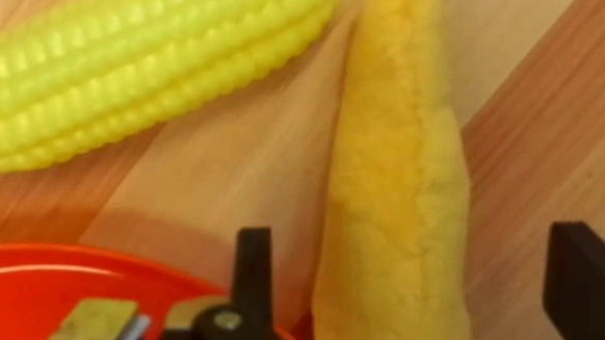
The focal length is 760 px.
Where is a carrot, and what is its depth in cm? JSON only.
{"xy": [399, 164], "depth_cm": 16.2}
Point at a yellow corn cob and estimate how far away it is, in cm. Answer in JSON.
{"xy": [145, 54], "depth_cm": 15.3}
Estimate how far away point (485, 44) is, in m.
0.186
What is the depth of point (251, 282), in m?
0.135
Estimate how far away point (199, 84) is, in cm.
16.0
